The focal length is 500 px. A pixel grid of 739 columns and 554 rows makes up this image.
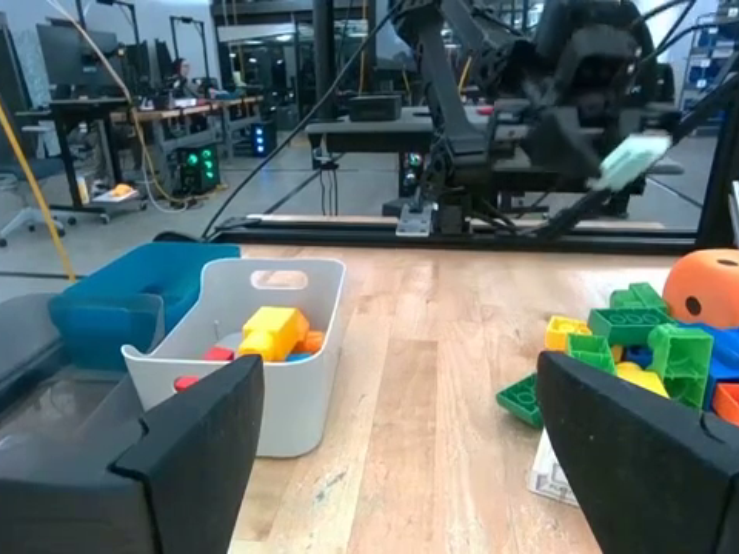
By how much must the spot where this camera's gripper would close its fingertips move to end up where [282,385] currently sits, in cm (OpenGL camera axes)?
(-6.1, -4.9, -20.5)

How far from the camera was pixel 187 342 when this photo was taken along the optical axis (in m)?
0.420

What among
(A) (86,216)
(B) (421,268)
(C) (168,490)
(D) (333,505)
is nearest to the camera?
(C) (168,490)

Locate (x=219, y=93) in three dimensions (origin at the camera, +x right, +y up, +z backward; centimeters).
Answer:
(-140.6, 172.0, -461.4)

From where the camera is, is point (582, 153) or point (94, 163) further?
point (94, 163)

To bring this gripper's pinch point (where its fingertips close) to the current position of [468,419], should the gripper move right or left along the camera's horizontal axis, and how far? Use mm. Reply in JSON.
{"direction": "right", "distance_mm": 71}

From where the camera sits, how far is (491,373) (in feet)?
1.459

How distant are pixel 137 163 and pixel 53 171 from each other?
0.832m

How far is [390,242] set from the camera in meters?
0.765

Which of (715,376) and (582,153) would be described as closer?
(715,376)

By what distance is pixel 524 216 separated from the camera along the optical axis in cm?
90.3

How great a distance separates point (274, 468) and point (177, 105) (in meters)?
4.403

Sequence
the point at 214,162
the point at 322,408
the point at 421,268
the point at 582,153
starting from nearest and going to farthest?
1. the point at 322,408
2. the point at 582,153
3. the point at 421,268
4. the point at 214,162

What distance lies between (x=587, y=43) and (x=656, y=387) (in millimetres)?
306

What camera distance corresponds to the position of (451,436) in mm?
369

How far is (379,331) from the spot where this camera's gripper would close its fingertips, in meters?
0.413

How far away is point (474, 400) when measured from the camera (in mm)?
409

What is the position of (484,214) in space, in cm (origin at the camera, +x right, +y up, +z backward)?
(18.0, 9.8, -79.3)

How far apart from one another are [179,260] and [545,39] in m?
0.469

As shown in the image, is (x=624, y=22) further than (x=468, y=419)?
Yes

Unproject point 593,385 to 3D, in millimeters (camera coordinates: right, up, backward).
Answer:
(39, -19, -87)

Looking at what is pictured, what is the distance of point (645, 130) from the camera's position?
475 mm

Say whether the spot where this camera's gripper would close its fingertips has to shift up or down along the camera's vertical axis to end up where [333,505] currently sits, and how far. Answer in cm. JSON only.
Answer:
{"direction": "down", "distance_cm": 12.3}

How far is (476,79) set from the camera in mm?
612

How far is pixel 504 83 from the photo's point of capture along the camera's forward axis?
22.79 inches

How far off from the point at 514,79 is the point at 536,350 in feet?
1.009

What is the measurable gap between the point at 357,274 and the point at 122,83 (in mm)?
3725
